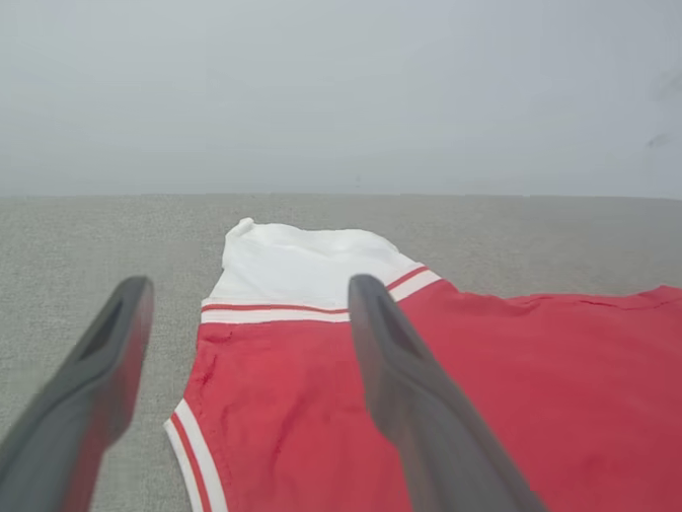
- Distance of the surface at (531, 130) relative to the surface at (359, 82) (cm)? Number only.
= 28.0
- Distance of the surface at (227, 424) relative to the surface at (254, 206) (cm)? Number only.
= 26.5
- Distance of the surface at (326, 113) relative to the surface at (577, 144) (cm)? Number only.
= 40.1
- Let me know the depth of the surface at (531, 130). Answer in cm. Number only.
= 76.0
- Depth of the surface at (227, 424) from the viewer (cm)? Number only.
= 24.2
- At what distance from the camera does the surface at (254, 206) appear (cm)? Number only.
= 47.1
